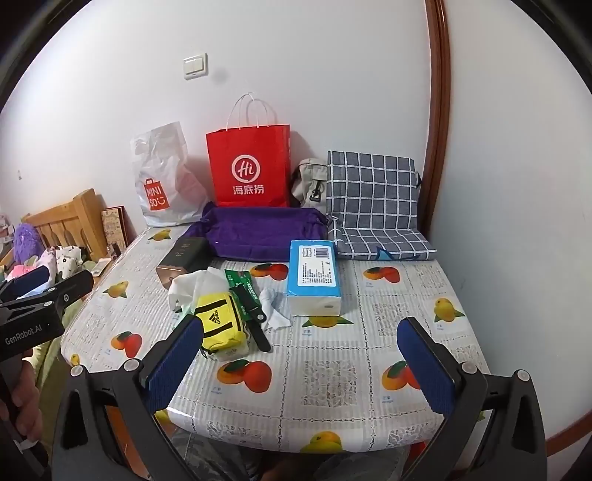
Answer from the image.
Q1. what is distance of the spot at x=192, y=249 to the camera
(Unit: millimetres)
A1. 448

Q2. How much distance separates the camera from the spot at x=219, y=330? (Unit: millimetres)
A2. 312

Q3. I need to know which of the spot at x=414, y=161 and the spot at x=431, y=285 is farther from the camera.
A3. spot at x=414, y=161

Q4. Give me the range from the camera to the spot at x=397, y=404. (Unit: millimetres)
A4. 248

Q5. How far back from the lens is the spot at x=212, y=340? (Unit: millimetres)
A5. 300

Q6. depth of the spot at x=263, y=371
(Unit: millimetres)
A6. 303

